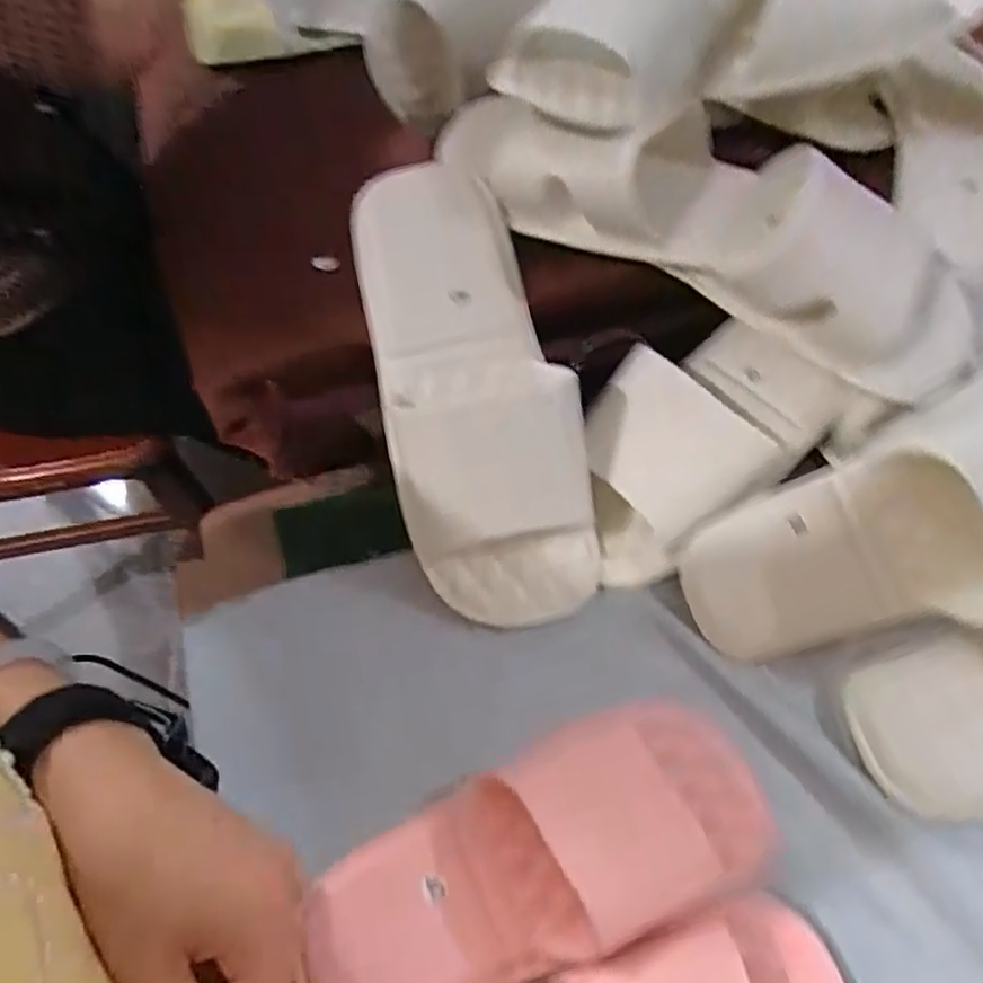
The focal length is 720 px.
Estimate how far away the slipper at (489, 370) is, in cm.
40.3
